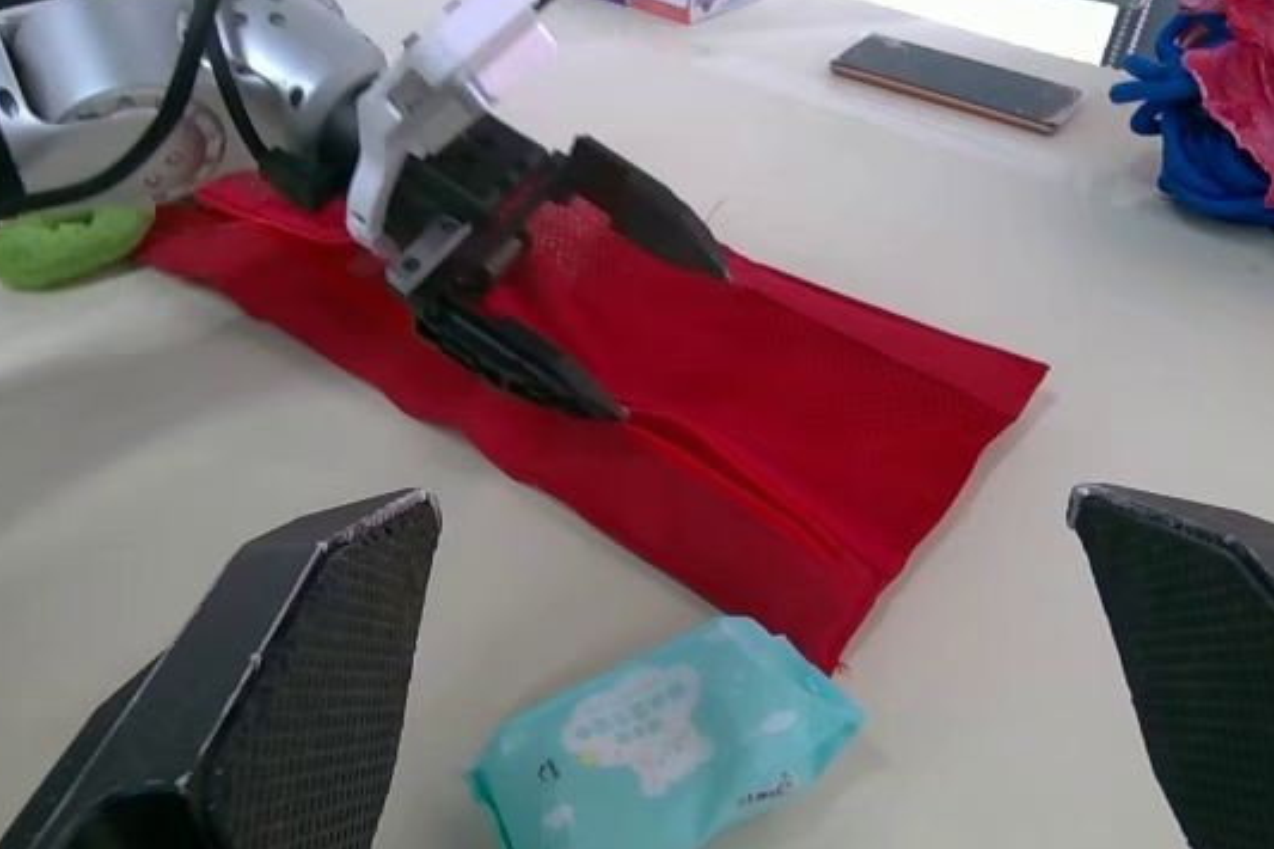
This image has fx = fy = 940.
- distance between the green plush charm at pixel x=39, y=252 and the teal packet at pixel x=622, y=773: 35.7cm.
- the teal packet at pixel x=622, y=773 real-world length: 9.4cm.
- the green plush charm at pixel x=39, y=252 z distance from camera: 40.6cm.
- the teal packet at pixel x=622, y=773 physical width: 5.0cm.
